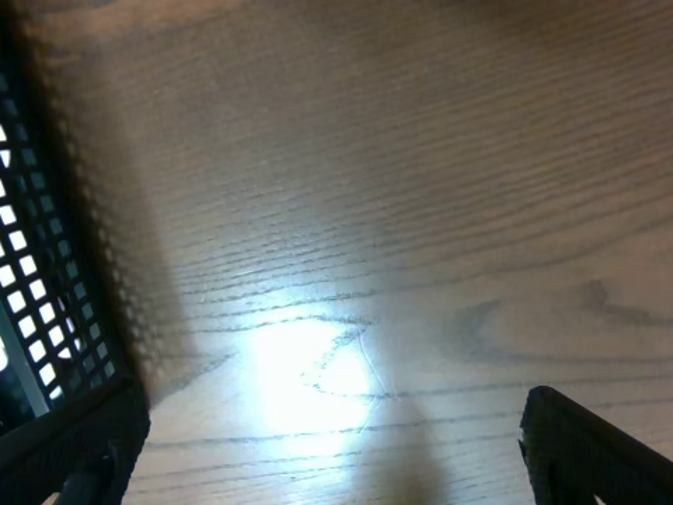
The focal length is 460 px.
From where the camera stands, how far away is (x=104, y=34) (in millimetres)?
229

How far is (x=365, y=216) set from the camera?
249 millimetres

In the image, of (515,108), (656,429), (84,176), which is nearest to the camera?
(515,108)

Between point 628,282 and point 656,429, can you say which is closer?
point 628,282

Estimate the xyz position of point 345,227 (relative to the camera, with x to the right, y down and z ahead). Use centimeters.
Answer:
(0.5, -1.4, 25.1)

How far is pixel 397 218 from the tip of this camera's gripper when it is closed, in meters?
0.166

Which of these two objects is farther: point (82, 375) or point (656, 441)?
point (656, 441)

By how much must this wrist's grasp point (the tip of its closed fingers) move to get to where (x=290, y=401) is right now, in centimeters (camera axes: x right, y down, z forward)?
(-2.7, 5.9, 19.0)

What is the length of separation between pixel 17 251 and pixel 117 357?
9.1 cm

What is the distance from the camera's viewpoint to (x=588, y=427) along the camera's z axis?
0.244 feet

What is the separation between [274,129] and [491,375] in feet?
0.619

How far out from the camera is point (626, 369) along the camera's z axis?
26.6 cm

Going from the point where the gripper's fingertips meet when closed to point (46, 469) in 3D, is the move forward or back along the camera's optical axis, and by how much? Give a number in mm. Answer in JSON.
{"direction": "back", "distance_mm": 30}

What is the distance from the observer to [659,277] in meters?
0.249

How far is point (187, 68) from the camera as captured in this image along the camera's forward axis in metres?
0.232

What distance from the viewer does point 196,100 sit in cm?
23.6

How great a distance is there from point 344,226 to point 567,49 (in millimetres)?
140

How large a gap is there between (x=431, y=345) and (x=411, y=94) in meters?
0.141

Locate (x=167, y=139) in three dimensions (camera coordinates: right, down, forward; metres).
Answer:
(-0.091, -0.061, 0.242)

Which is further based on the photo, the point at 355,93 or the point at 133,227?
the point at 133,227

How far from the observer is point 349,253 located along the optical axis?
10.03 inches

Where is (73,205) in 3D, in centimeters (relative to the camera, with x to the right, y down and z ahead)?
(-14.8, -2.7, 25.3)

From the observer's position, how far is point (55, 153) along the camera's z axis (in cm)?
24.5

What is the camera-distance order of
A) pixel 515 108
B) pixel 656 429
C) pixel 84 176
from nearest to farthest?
pixel 515 108 → pixel 84 176 → pixel 656 429

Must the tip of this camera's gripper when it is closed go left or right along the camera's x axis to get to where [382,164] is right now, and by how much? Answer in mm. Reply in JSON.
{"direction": "right", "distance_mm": 25}

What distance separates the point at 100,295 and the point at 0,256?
74 mm

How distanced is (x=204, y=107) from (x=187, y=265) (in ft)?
0.293
